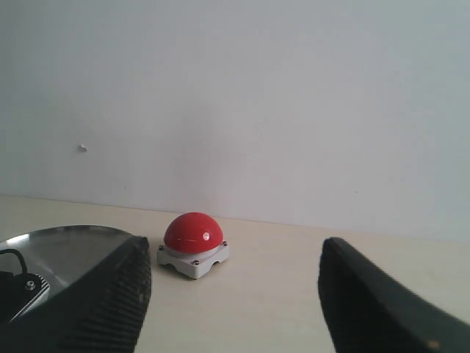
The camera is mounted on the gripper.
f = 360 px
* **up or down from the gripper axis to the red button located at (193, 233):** down
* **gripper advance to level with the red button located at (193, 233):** 0.36 m
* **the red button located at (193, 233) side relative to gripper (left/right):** left
